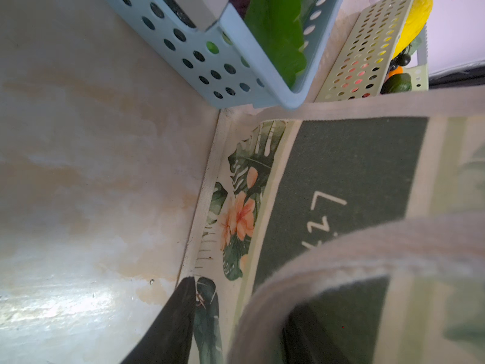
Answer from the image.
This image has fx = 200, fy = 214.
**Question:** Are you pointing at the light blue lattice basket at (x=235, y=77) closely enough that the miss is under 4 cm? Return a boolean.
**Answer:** false

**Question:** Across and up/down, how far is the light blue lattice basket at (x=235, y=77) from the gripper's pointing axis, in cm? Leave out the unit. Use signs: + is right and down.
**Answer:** [0.3, -8.1]

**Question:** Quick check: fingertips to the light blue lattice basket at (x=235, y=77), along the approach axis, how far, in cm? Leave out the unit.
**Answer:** 6.7

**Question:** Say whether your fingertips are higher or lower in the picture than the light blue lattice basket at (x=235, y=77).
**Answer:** lower

